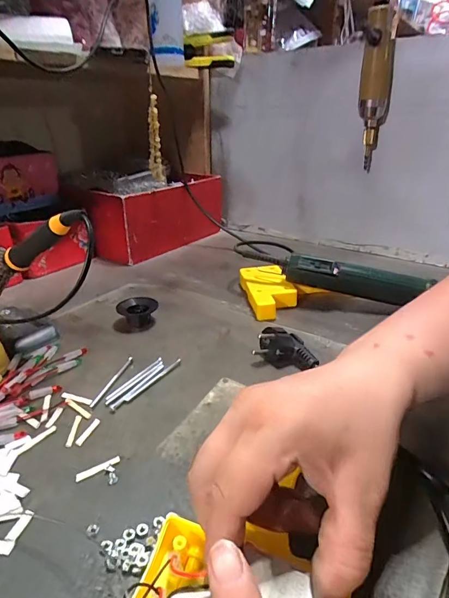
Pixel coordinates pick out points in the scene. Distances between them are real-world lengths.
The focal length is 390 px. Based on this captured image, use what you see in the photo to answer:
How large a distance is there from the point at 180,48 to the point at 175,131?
0.143 metres

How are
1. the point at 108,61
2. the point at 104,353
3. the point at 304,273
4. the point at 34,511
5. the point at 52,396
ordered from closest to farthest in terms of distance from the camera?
1. the point at 34,511
2. the point at 52,396
3. the point at 104,353
4. the point at 304,273
5. the point at 108,61

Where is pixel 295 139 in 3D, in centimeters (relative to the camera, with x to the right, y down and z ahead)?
(13.5, -30.5, 74.8)

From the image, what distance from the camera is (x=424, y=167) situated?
68.2 centimetres

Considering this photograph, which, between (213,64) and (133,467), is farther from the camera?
(213,64)

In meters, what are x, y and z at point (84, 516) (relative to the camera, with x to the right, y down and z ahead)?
(-0.087, 0.135, 0.243)

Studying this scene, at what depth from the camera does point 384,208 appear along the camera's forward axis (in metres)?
0.754

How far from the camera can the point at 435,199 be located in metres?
0.715

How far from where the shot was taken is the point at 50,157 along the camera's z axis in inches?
27.04

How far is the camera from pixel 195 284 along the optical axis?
1.938 feet

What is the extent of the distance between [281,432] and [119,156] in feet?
2.768

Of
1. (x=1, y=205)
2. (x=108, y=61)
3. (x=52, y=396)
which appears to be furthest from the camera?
(x=108, y=61)

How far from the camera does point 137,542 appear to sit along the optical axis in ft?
0.748

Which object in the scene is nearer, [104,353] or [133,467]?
[133,467]

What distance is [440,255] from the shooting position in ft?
2.151

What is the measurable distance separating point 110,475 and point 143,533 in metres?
0.051

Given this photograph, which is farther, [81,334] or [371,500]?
[81,334]

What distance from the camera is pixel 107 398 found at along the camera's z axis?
13.59 inches

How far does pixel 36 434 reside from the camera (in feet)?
1.011

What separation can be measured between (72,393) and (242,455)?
0.228 m

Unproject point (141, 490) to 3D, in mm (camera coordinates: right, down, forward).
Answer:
(-55, 127, 259)

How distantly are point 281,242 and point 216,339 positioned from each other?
0.424 m

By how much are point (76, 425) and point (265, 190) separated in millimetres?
633
